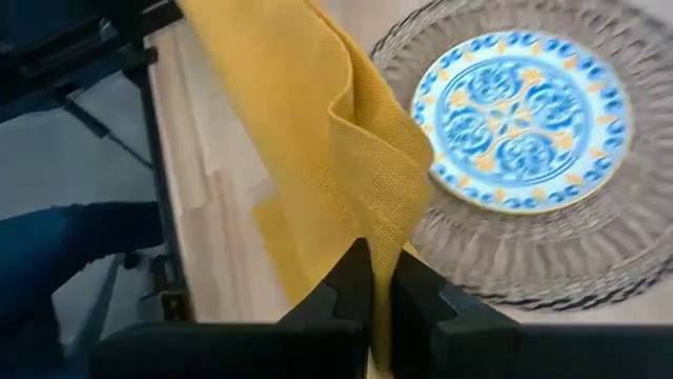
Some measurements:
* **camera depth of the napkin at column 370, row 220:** 68 mm
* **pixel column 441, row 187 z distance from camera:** 362 mm
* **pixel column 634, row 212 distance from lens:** 318 mm
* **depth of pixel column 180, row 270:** 399 mm
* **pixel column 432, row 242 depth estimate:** 349 mm
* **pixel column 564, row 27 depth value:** 391 mm
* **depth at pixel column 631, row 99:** 344 mm
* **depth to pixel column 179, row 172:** 440 mm
